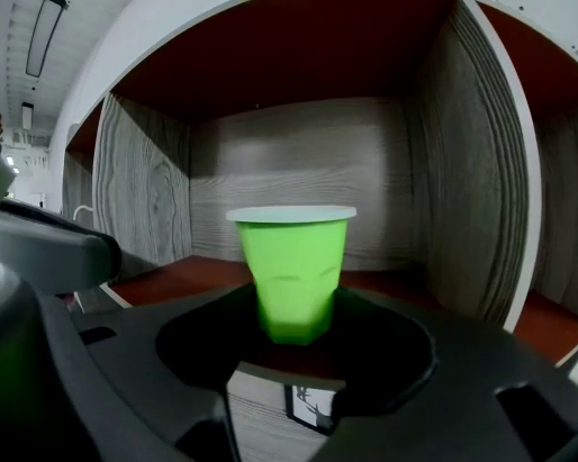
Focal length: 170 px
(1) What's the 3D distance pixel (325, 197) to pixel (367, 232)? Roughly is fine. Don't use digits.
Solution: Six centimetres
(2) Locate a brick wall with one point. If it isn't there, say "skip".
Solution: skip
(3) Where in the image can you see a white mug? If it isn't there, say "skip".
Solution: skip
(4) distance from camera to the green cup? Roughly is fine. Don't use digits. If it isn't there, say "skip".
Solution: Seven centimetres
